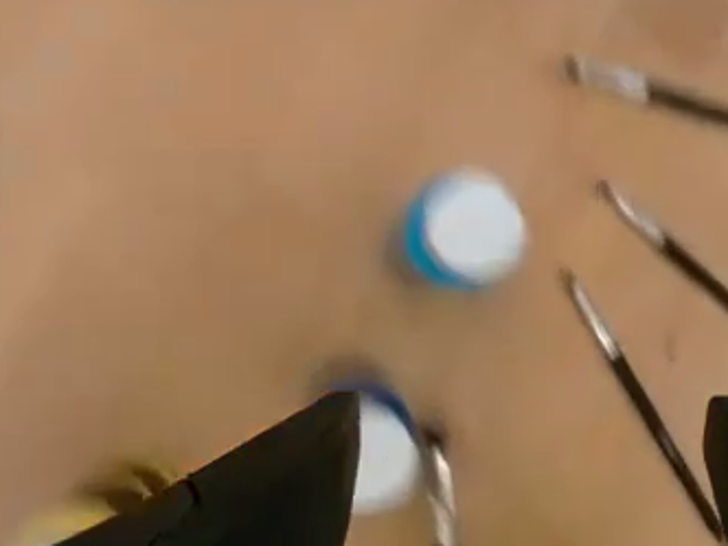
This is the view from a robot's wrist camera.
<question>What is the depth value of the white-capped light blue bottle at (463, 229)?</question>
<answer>0.189 m</answer>
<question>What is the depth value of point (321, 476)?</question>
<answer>0.087 m</answer>
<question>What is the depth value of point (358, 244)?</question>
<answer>0.287 m</answer>
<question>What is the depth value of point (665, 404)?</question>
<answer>0.294 m</answer>
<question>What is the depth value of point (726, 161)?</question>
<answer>0.297 m</answer>
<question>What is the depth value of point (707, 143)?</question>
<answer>0.296 m</answer>
